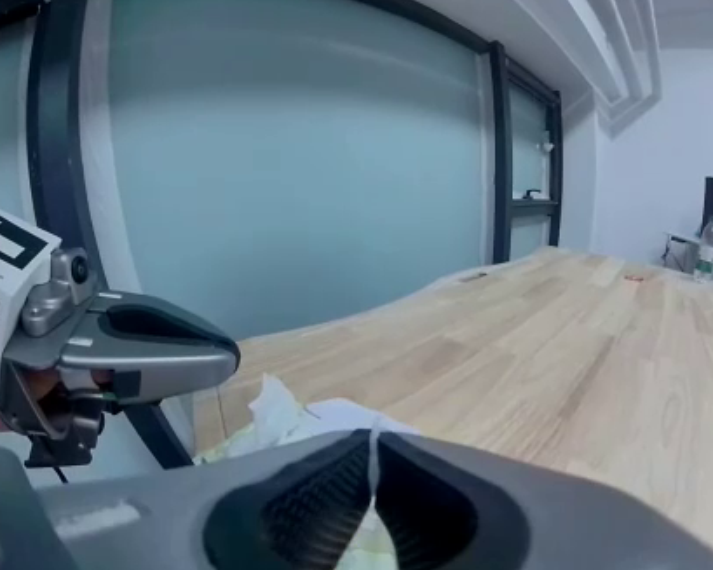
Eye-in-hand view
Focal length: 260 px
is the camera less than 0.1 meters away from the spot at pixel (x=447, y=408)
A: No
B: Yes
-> A
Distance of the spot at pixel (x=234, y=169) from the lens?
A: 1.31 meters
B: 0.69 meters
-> B
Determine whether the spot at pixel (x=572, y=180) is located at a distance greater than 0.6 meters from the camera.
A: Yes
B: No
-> A
